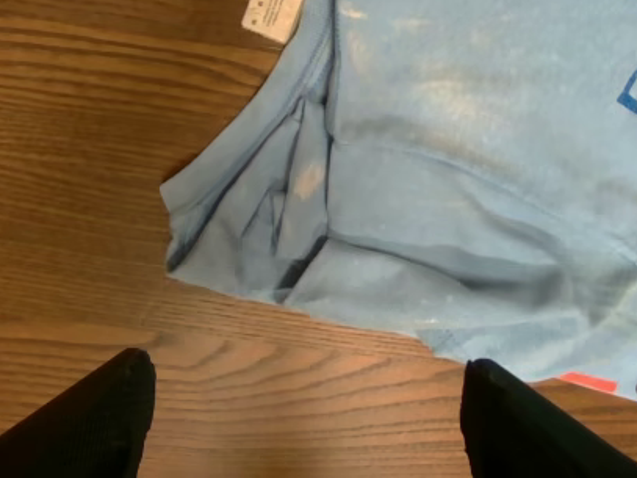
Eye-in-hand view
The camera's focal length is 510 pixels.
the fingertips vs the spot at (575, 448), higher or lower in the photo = higher
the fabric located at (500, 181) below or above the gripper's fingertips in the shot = above
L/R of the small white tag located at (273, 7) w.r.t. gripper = left
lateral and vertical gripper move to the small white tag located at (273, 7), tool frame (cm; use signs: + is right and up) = [-1.8, 4.7]
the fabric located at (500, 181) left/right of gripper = right
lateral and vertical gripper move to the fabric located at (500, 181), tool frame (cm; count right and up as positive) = [9.8, -3.7]
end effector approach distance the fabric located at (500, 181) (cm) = 17.1
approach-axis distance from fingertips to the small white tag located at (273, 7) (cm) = 18.4
